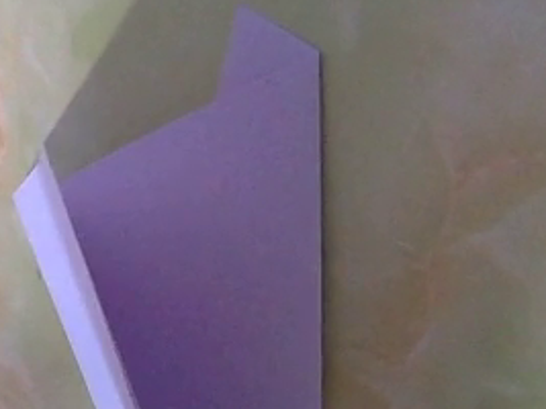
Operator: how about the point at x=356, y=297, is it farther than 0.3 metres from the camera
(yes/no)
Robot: No.
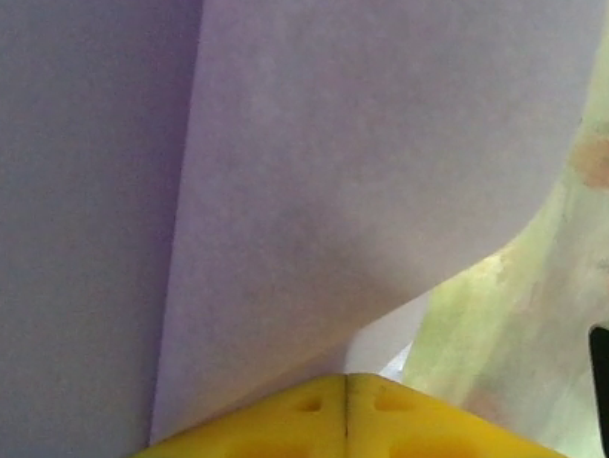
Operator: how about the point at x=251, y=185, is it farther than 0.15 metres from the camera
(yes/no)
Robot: No.
